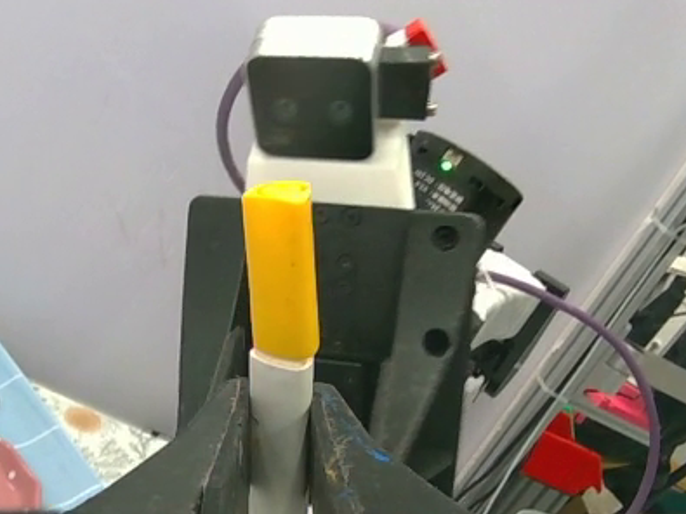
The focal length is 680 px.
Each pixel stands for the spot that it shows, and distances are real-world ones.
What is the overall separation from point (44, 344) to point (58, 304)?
0.054 metres

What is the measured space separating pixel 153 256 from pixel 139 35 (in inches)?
8.68

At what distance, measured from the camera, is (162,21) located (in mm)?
647

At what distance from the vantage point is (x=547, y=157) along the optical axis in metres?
0.715

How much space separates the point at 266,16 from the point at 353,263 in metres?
0.494

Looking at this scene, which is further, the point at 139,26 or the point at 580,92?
the point at 580,92

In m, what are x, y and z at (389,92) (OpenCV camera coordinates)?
(0.013, -0.048, 0.208)

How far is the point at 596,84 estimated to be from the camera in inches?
27.35

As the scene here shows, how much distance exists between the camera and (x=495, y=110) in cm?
69.6

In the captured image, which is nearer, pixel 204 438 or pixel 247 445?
pixel 204 438

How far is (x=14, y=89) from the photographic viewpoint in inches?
26.08

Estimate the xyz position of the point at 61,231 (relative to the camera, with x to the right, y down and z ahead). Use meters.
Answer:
(-0.300, -0.027, 0.708)

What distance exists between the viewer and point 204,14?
64.7 cm

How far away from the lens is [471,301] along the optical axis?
201 millimetres

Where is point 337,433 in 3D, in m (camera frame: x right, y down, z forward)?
(-0.001, 0.028, 0.108)

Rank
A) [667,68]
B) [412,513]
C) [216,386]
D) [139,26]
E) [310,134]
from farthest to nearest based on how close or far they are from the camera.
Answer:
[667,68] > [139,26] > [310,134] > [216,386] > [412,513]

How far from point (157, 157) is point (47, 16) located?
0.537 feet

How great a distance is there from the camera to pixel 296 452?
131 millimetres

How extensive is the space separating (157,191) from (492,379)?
37.9 centimetres

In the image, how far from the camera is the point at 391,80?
20.6 cm

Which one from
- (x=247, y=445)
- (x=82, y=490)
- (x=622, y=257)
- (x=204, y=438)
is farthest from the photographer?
(x=622, y=257)

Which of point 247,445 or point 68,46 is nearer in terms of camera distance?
point 247,445

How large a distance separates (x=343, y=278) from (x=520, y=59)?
53.1 cm
